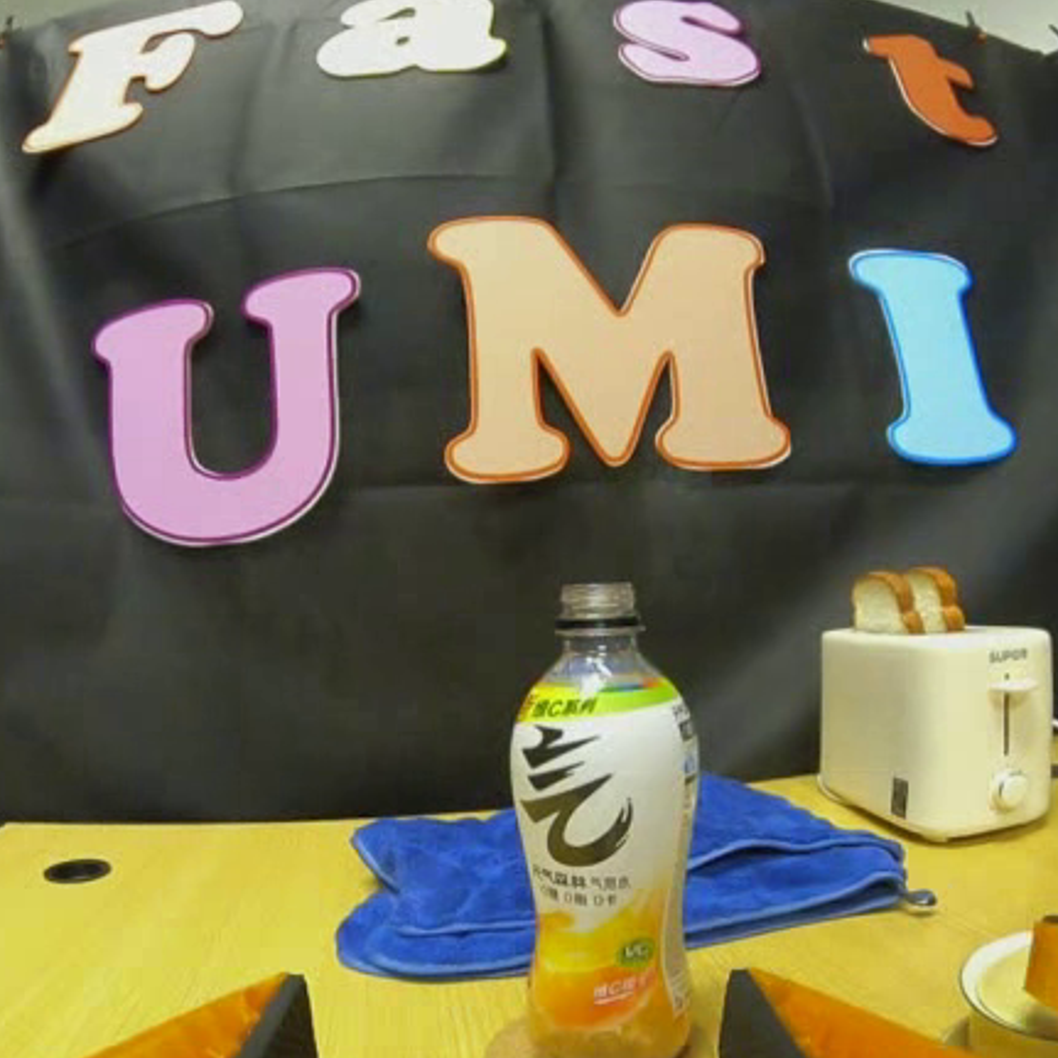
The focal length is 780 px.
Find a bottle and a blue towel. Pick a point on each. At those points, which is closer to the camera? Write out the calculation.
Bottle: pixel (607, 747), depth ≈ 23.0 cm
Blue towel: pixel (781, 870), depth ≈ 41.8 cm
Depths: 23.0 < 41.8
Closer to the camera: bottle
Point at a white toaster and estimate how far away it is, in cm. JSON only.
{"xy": [936, 698], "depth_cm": 49.9}
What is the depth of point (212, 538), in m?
0.73
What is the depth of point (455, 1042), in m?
0.30
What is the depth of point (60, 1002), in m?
0.31
